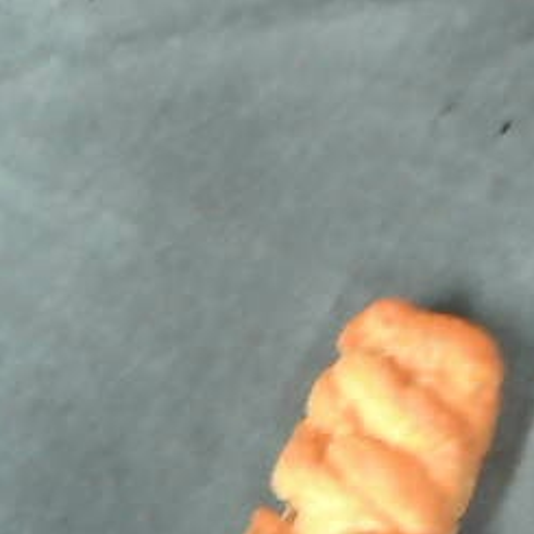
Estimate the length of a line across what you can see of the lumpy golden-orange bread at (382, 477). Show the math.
Physical span ≈ 5.7 cm
Opposite edges: (291, 439), (462, 510)
Apparent span = sqrt((462 - 291)^2 + (510 - 439)^2) = 185 px
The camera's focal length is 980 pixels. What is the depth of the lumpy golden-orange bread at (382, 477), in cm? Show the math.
Depth = focal length * physical span / apparent span = 980 * 5.7 / 185 = 30.2 cm
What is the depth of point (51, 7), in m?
0.477
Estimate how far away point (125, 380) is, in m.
0.380
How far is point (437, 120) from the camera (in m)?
0.380
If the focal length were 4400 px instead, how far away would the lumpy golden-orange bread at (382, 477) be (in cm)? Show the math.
Depth = focal length * physical span / apparent span = 4400 * 5.7 / 185 = 135.6 cm
